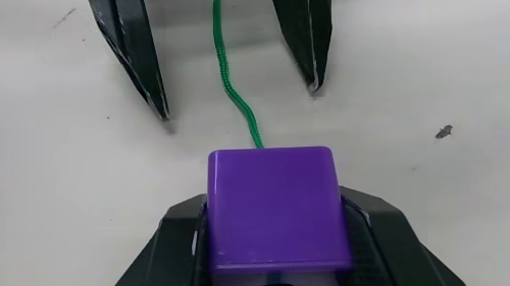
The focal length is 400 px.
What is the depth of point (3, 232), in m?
0.115
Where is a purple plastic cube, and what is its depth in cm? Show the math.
Position in the image: (279, 214)
Edges: (209, 230), (344, 223)
Size in pixels = √((344 - 209)² + (230 - 223)²) = 135 px
Real size ≈ 2.8 cm
Depth = focal length · real size / size in pixels = 400 · 2.8 / 135 = 8.3 cm
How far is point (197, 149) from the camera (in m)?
0.129
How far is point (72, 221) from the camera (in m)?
0.116
